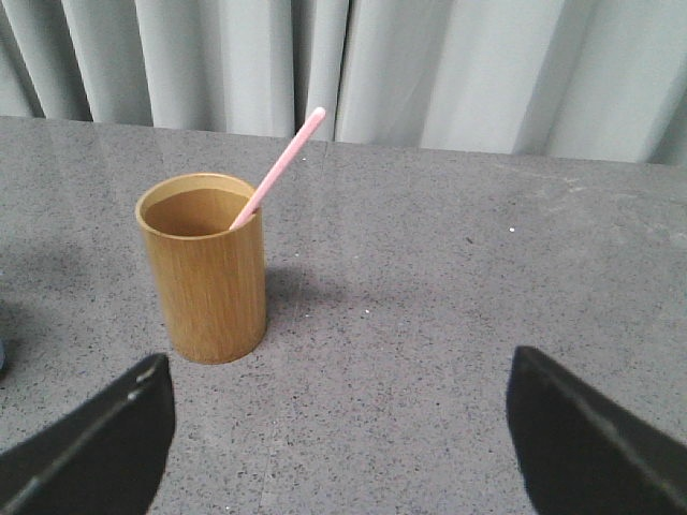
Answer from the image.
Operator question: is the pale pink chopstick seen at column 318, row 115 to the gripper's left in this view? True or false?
True

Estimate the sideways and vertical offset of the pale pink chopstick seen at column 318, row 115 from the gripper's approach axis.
Left: 1.7 centimeters, then up: 3.4 centimeters

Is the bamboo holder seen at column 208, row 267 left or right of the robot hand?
Left

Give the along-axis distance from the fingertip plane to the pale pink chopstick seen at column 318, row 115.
About 20.9 centimeters

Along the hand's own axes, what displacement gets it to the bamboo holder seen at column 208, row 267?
Left: 9.1 centimeters, then down: 6.6 centimeters, then forward: 22.3 centimeters

